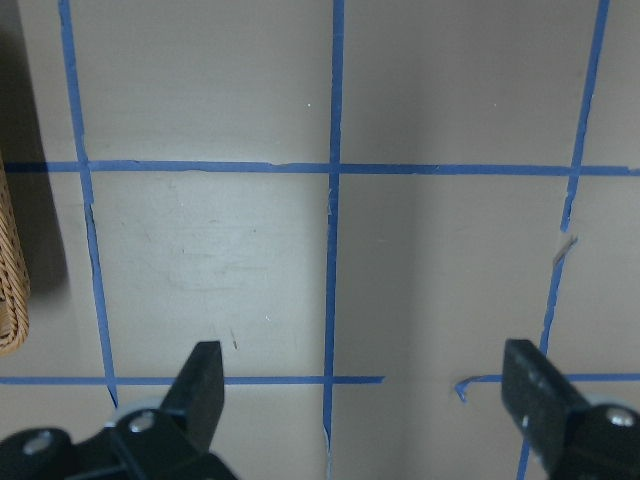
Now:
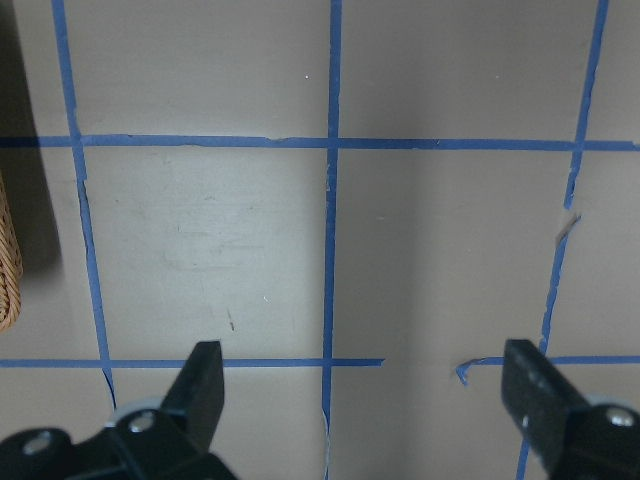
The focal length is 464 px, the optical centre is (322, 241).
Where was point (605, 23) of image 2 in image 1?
[601, 52]
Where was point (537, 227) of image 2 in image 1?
[534, 249]
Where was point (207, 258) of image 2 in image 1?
[211, 279]
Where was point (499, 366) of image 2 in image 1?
[498, 383]
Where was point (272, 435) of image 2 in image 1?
[274, 451]
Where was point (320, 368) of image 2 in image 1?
[321, 386]
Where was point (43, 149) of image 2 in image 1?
[51, 174]
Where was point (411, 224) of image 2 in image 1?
[411, 246]
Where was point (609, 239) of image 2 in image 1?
[605, 261]
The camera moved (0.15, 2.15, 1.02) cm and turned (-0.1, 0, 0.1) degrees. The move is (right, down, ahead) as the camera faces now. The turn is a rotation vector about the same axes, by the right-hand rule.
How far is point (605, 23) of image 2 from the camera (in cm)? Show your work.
Match in image 1: (601, 52)
Lens distortion: small
Corrected for the turn = (601, 52) rotated by (0.1, 0, -0.1) degrees = (601, 51)
Shift in y = 51 - 23 = 28 px
Pixels from centre = 51 - 241 = -190 px
Depth = (focal length * move down - pixels from centre * move ahead) / shift = (464 * 2.15 - (-190) * 1.02) / 28 = (997.6 - (-193.8)) / 28 = 1191.4 / 28 = 42.6 cm
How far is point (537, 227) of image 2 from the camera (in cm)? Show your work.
Match in image 1: (534, 249)
Lens distortion: small
Corrected for the turn = (534, 249) rotated by (0.1, 0, -0.1) degrees = (534, 248)
Shift in y = 248 - 227 = 21 px
Pixels from centre = 248 - 241 = 7 px
Depth = (focal length * move down - pixels from centre * move ahead) / shift = (464 * 2.15 - 7 * 1.02) / 21 = (997.6 - 7.14) / 21 = 990.46 / 21 = 47.2 cm
